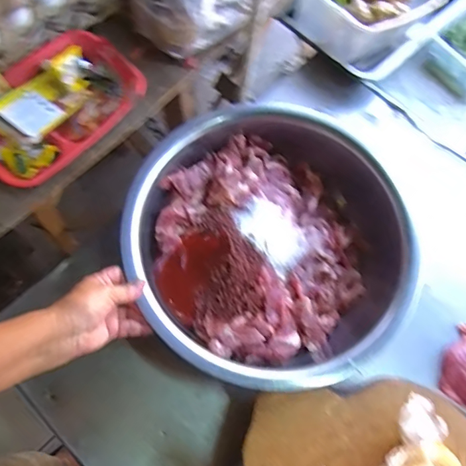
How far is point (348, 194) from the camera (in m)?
0.569
